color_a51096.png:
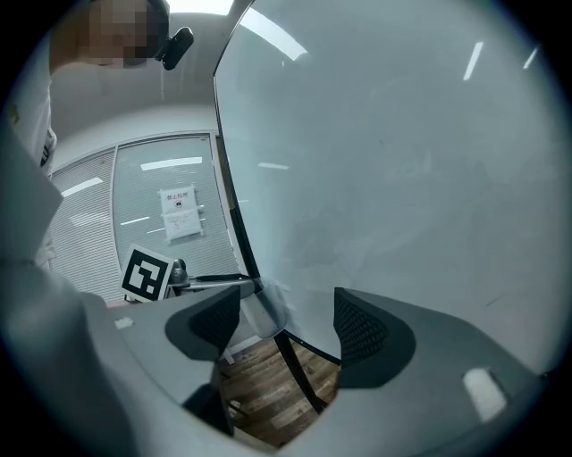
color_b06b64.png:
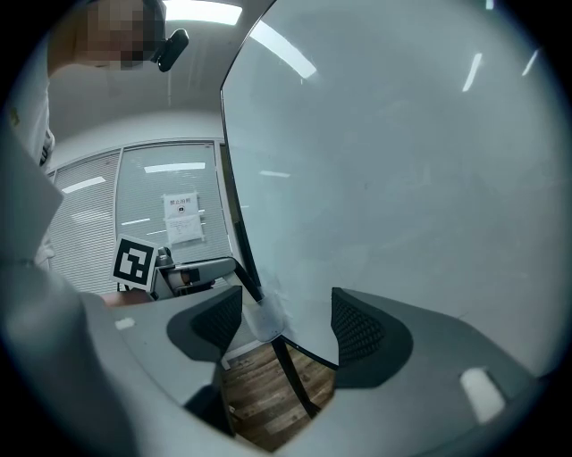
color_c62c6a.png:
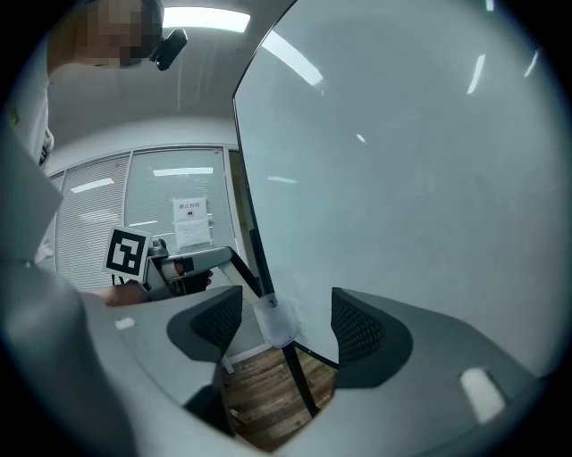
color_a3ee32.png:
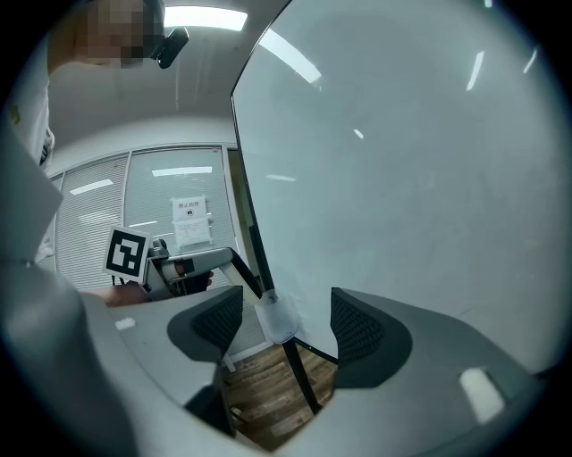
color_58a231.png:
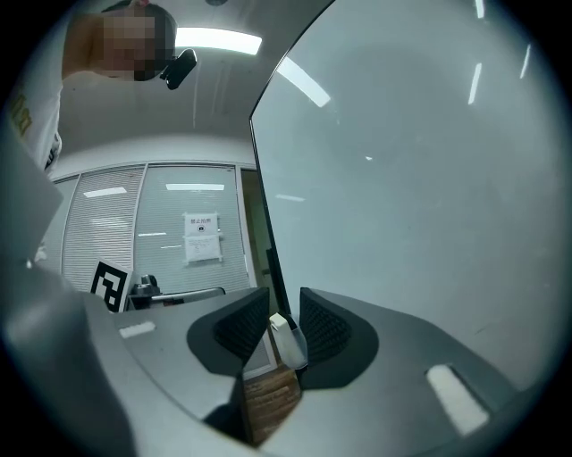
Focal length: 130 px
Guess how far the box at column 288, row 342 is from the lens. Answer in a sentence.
The picture puts the box at column 288, row 342 at a depth of 21.0 cm.
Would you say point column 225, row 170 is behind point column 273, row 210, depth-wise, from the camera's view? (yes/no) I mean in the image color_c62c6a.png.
yes
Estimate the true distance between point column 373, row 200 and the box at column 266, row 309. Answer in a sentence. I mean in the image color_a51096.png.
The vector from point column 373, row 200 to the box at column 266, row 309 has a length of 22.5 cm.
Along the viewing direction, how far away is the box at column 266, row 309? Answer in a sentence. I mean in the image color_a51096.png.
The camera is separated from the box at column 266, row 309 by 21.1 cm.
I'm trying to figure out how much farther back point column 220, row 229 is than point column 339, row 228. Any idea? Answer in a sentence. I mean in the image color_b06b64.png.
From the camera, point column 220, row 229 is more distant than point column 339, row 228 by 110.3 cm.
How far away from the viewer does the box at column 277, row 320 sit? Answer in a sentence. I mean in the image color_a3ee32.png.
The picture puts the box at column 277, row 320 at a depth of 23.3 cm.
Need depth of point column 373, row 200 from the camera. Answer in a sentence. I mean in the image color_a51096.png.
Measured from the camera, point column 373, row 200 is 9.5 cm away.
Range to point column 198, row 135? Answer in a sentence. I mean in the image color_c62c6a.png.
Looking through the camera, point column 198, row 135 is about 128.0 cm away.
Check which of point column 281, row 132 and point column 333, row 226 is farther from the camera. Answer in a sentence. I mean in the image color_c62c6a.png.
Of point column 281, row 132 and point column 333, row 226, the one farther from the camera is point column 281, row 132.
